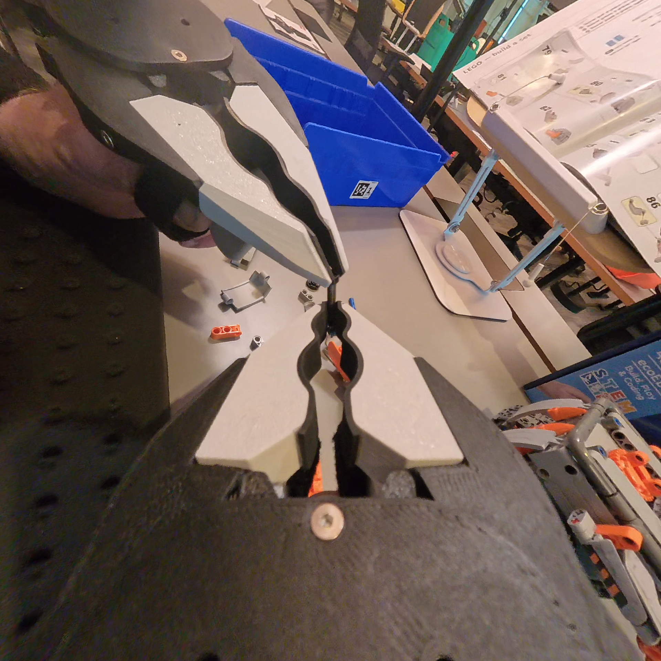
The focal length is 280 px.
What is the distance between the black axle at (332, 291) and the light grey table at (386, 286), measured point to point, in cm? 23.9 centimetres
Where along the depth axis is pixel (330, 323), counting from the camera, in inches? 5.2 inches
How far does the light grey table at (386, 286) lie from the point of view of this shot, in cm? 36.2 centimetres
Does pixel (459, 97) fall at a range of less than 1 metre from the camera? No
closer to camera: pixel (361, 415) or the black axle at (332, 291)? Pixel (361, 415)
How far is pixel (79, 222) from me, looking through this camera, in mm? 207 millimetres
